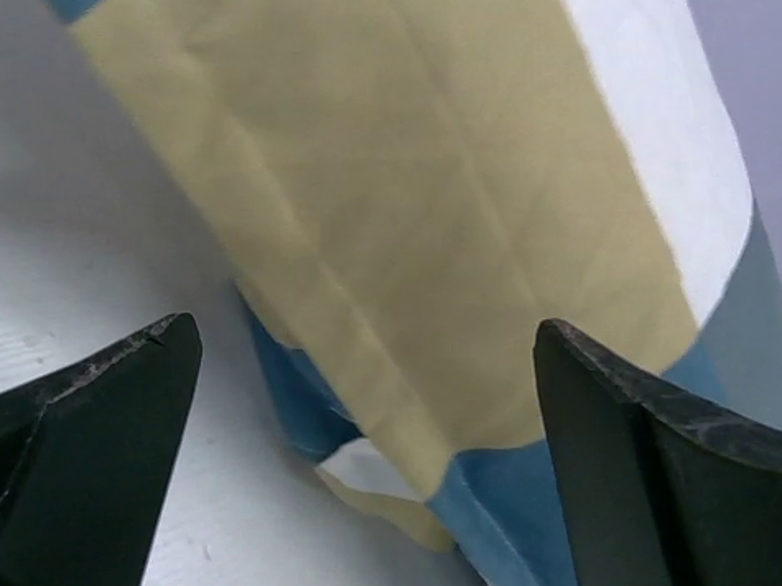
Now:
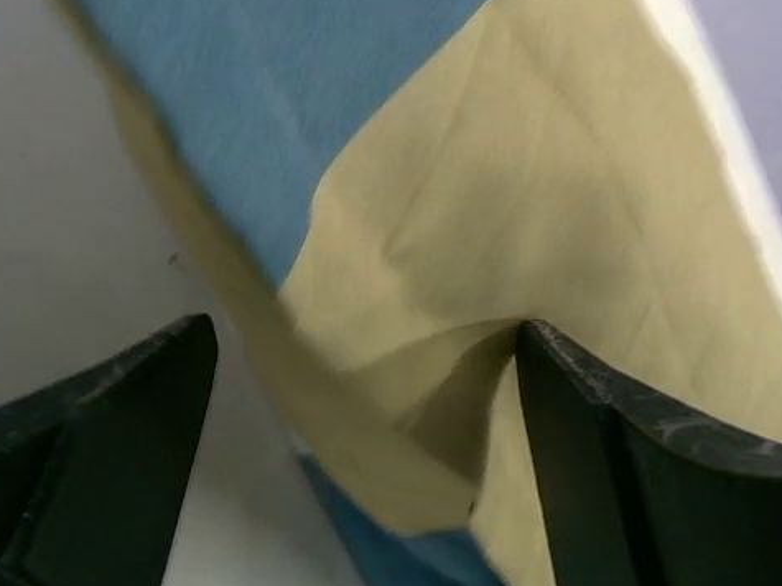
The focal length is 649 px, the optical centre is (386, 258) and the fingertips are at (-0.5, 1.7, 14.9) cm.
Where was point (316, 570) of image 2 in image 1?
[231, 373]
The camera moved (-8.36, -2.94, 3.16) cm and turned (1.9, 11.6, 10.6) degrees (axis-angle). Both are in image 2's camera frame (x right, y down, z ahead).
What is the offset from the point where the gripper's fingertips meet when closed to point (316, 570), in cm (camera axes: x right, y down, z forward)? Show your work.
Match in image 1: (231, 373)
Lens distortion: small
Without the rotation = (231, 373) rotated by (-1.9, -11.6, -10.6) degrees = (111, 446)
Parallax in x = 111 - 316 = -205 px
Pixels from centre = 111 - 386 = -275 px
Depth = (focal length * move right - pixels from centre * move ahead) / parallax = (649 * (-8.36) - (-275) * 3.16) / (-205) = (-5425.64 - (-869)) / (-205) = -4556.64 / (-205) = 22.2 cm
Right of the camera = (x - centre x) * depth / focal length = (316 - 386) * 22.2 / 649 = -2.4 cm
Down from the camera = (y - centre y) * depth / focal length = (570 - 258) * 22.2 / 649 = 10.7 cm
From the fingertips = (right, down, depth) - fingertips = (-2.4, 10.7, 22.2) - (-0.5, 1.7, 14.9) = (-1.9, 9.0, 7.3) cm
Between the fingers? no
